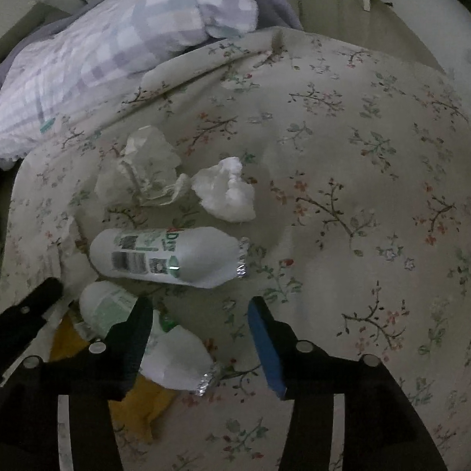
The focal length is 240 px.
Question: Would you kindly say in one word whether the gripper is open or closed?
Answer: Open

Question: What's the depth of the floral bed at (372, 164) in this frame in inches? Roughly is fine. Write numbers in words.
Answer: six inches

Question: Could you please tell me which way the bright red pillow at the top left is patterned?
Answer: It isn't red; it's pale with a check pattern.

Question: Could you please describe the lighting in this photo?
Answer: Rather dim and muted.

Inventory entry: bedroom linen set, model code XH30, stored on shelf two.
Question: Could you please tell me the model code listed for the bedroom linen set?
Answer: The model code listed for the bedroom linen set is XH30.

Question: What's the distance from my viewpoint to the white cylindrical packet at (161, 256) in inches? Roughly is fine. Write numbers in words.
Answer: five inches

